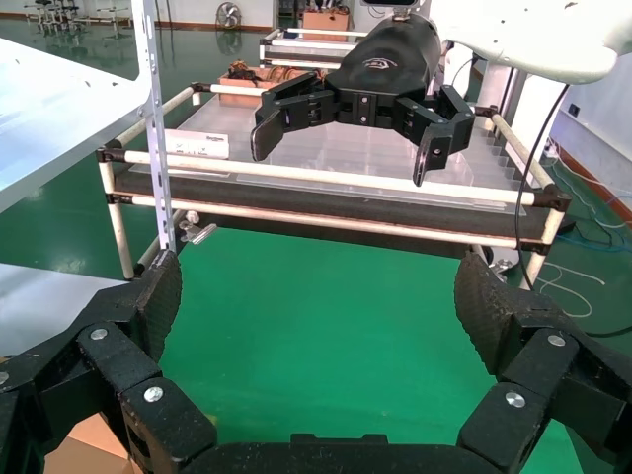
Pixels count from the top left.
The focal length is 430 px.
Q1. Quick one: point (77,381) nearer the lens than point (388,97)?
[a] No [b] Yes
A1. [b] Yes

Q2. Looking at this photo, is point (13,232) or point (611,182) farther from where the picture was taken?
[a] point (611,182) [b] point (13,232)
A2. [a] point (611,182)

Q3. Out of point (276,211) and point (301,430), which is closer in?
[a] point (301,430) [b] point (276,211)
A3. [a] point (301,430)

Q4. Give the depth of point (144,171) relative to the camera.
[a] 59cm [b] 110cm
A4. [b] 110cm

